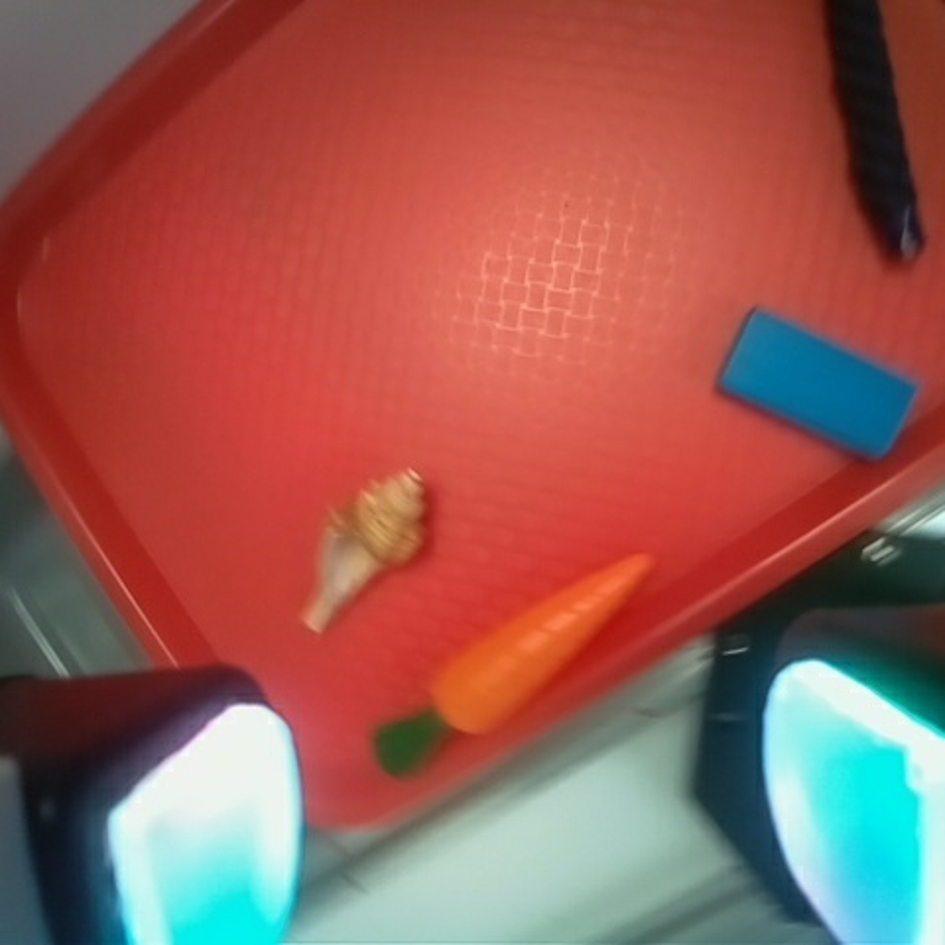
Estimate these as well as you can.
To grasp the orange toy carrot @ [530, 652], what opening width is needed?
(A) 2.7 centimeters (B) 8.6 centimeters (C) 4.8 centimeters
A
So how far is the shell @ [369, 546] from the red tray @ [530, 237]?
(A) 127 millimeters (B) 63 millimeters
A
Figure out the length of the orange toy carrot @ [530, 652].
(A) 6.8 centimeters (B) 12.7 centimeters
B
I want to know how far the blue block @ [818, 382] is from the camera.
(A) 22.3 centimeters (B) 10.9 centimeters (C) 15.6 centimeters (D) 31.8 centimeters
A
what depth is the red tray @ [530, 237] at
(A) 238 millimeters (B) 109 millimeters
A
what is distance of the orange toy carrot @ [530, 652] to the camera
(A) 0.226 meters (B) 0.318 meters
A
